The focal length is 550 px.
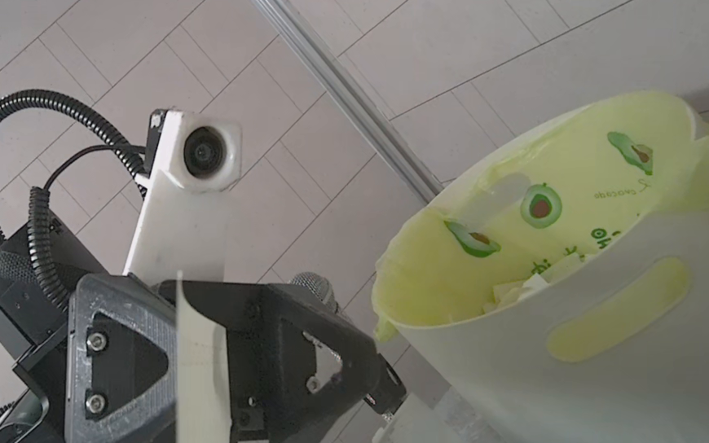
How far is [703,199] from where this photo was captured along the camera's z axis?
0.409 meters

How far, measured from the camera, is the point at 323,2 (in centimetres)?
84.8

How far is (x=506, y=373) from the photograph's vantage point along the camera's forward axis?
0.453 meters

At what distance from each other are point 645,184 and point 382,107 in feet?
1.391

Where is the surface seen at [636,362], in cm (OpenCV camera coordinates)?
(16.9, 8.4, 42.9)

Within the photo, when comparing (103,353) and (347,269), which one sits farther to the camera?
(347,269)

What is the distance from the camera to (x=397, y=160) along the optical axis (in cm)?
97.2

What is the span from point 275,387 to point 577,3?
548mm

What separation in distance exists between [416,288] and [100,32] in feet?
1.924

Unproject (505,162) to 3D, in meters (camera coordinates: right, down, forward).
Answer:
(0.140, -0.056, 0.628)

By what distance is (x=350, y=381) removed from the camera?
23.6 cm

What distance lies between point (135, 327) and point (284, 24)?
30.86 inches

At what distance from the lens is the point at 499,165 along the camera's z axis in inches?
24.96

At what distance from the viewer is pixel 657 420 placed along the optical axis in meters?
0.449

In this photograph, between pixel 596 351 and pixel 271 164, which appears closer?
pixel 596 351

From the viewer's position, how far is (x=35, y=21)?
728 mm

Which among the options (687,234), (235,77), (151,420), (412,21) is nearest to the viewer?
(151,420)
